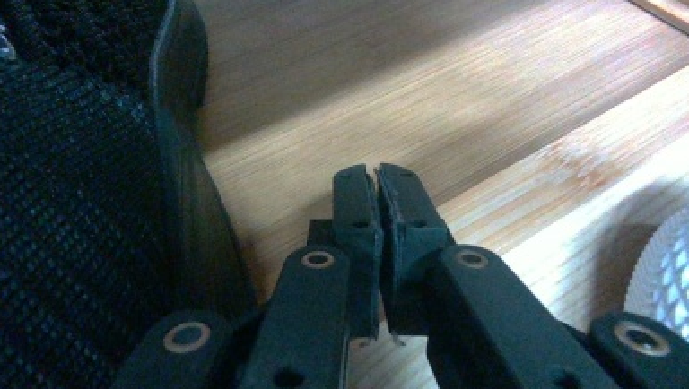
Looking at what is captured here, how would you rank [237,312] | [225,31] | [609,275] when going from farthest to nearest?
1. [225,31]
2. [609,275]
3. [237,312]

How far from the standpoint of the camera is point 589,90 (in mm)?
146

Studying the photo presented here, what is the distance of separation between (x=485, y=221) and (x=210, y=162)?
0.094 metres

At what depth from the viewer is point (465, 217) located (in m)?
0.122

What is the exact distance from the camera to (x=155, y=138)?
9.3cm

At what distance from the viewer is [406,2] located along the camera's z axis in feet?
0.577

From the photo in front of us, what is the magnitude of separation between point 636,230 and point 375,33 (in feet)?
0.393

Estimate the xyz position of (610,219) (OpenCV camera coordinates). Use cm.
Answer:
(8.2, 0.8, 12.1)

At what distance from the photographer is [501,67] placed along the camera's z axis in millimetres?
154

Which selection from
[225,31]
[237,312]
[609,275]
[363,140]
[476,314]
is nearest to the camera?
[476,314]

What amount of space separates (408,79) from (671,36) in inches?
4.24

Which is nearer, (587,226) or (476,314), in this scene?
(476,314)

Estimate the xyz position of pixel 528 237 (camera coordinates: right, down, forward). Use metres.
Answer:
(0.055, 0.013, 0.118)

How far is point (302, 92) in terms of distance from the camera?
0.497 ft

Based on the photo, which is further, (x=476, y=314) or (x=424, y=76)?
(x=424, y=76)

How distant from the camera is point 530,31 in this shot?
0.163m

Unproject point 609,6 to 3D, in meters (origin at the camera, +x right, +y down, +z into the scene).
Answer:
(0.114, -0.082, 0.168)

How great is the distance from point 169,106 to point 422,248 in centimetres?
7.5

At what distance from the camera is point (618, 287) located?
0.364ft

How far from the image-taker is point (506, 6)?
0.564 feet

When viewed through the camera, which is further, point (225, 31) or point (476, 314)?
point (225, 31)

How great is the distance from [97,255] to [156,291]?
0.057 ft
